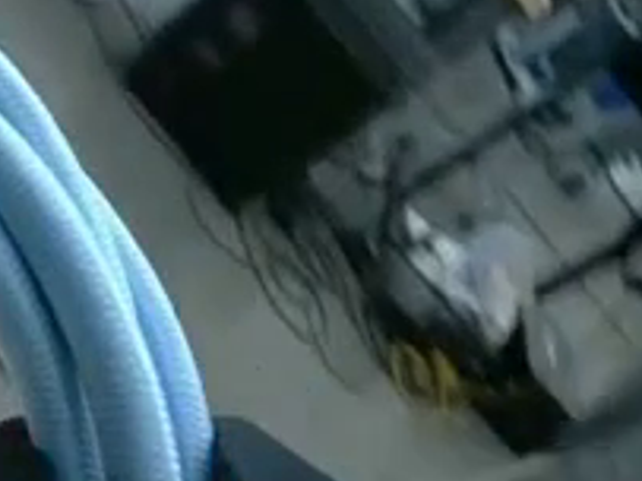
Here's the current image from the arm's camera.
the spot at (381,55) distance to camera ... 259 centimetres
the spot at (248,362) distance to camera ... 234 centimetres
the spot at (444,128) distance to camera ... 343 centimetres
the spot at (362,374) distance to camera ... 277 centimetres
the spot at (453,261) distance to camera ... 323 centimetres
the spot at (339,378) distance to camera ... 265 centimetres
